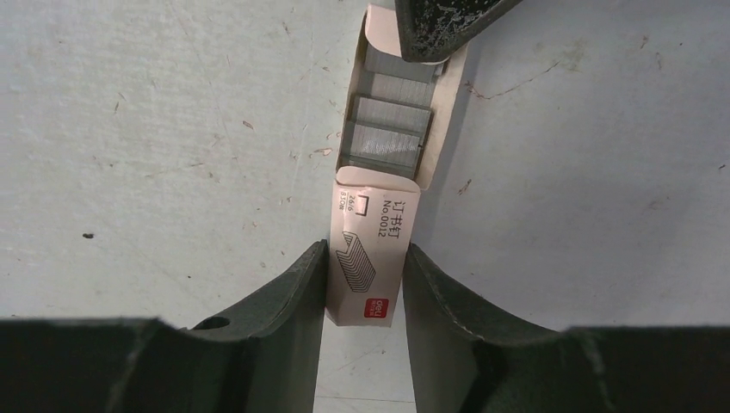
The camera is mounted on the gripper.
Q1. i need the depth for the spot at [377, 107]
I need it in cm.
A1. ~12.5 centimetres

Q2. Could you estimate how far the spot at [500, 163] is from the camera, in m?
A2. ~0.140 metres

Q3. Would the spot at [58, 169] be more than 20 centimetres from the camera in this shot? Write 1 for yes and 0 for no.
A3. 0

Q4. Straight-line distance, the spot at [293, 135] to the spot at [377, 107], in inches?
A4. ~1.3 inches

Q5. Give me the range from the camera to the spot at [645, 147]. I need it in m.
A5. ~0.137 metres

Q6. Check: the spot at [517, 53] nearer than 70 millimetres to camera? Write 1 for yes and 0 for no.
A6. 0

